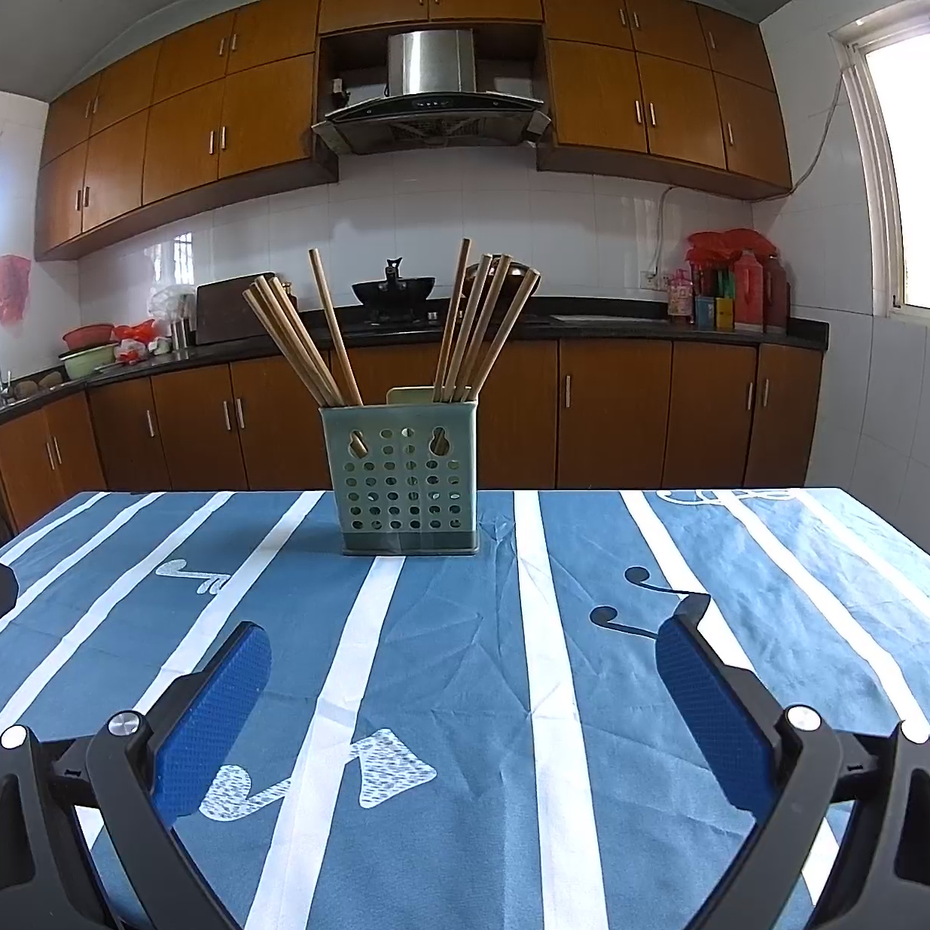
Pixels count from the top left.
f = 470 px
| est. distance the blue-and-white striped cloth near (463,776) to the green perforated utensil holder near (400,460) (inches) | 10.2 |
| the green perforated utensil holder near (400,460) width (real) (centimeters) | 12.8 |
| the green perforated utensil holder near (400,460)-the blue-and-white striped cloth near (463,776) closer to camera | blue-and-white striped cloth |
